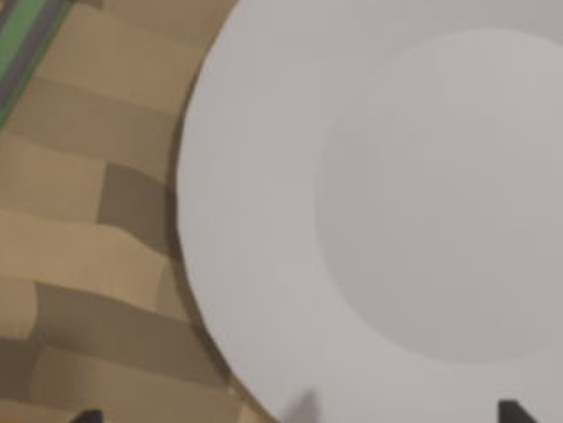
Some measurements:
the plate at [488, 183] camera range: 214 millimetres
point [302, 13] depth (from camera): 204 millimetres
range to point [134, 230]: 236 millimetres
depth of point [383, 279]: 223 millimetres
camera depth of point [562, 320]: 216 millimetres
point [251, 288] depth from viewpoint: 218 millimetres
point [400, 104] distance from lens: 215 millimetres
